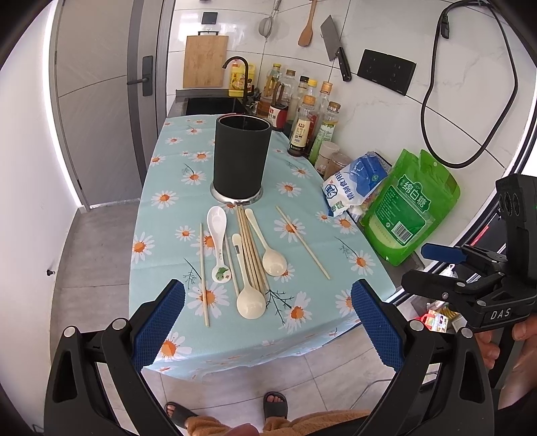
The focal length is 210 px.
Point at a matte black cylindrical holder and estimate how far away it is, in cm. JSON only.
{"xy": [243, 137], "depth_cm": 32.9}
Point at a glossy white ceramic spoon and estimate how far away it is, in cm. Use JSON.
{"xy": [217, 220], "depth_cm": 36.9}
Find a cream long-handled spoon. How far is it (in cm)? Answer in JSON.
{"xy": [275, 264], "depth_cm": 33.4}
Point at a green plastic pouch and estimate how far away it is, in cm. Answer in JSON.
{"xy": [420, 191], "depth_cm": 31.4}
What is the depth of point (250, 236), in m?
0.377
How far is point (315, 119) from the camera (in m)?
0.563
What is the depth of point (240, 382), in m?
0.842
